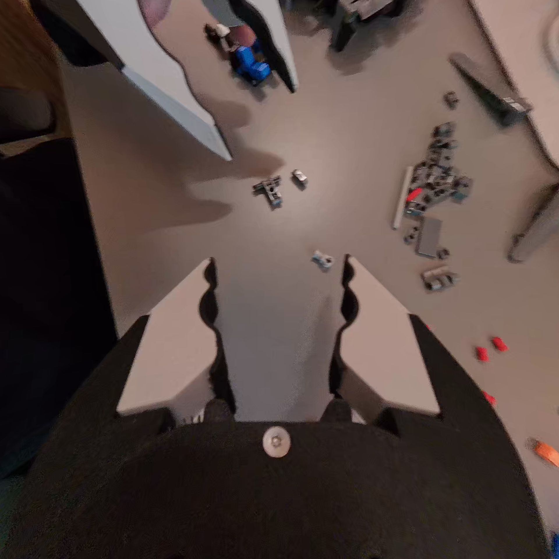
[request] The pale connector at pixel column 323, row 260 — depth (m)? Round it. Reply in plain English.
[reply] From where the picture was taken, the pale connector at pixel column 323, row 260 is about 0.18m away.
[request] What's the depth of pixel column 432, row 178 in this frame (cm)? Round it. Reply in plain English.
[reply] Pixel column 432, row 178 sits 19cm from the camera.
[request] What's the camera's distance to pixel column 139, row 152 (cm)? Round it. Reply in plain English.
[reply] The camera is separated from pixel column 139, row 152 by 19cm.
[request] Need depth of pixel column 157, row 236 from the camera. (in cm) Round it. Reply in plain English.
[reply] The distance between the lens and pixel column 157, row 236 is 18cm.
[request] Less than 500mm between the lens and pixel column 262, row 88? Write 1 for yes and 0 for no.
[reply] 1
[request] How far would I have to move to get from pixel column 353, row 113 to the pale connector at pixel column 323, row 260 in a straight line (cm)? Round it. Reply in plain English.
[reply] The direct distance between pixel column 353, row 113 and the pale connector at pixel column 323, row 260 works out to 14cm.
